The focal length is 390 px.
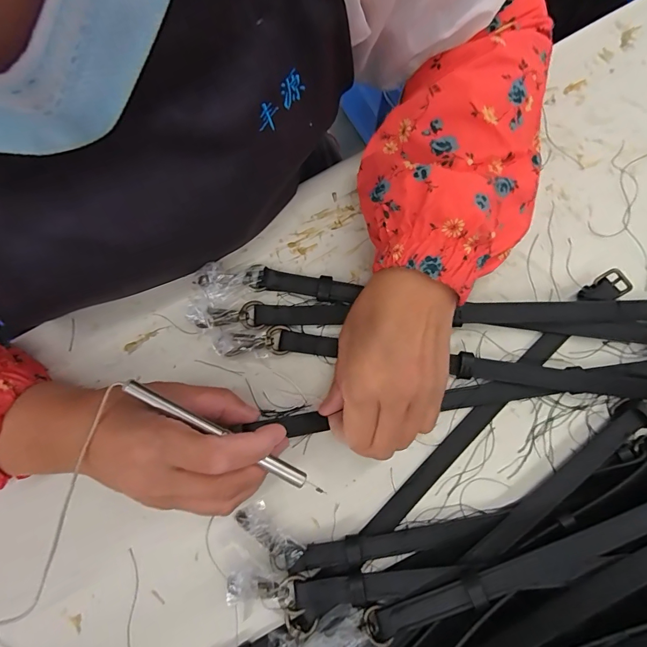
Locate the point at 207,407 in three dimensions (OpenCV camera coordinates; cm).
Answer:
(-7.8, 5.7, 26.2)

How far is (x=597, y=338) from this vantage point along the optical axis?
302 mm

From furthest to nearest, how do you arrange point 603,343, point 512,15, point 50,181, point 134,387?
point 603,343
point 512,15
point 134,387
point 50,181

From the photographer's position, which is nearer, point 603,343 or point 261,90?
point 261,90

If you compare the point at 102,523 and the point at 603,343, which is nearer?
the point at 102,523

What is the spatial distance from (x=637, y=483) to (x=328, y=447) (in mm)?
215

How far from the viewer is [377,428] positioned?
24.1 centimetres

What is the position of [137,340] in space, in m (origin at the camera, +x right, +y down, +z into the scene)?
(-0.149, 0.013, 0.308)

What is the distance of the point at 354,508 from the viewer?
28.3cm

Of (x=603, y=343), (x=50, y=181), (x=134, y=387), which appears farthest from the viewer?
(x=603, y=343)

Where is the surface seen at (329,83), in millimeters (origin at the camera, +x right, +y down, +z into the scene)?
(4, -147, 237)

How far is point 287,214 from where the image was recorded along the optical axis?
1.054 ft

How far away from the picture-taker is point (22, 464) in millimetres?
245

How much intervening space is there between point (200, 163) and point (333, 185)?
0.14 m

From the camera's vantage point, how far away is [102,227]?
220 millimetres

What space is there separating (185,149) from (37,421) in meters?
0.19

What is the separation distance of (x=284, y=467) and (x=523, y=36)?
12.58 inches

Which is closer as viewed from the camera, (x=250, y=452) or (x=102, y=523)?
(x=250, y=452)

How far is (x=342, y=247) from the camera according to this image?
12.66 inches

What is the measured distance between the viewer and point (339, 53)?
0.731 feet

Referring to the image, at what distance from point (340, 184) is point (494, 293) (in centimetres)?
15.6

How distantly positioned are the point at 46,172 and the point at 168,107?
69mm

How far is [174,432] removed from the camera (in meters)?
0.21
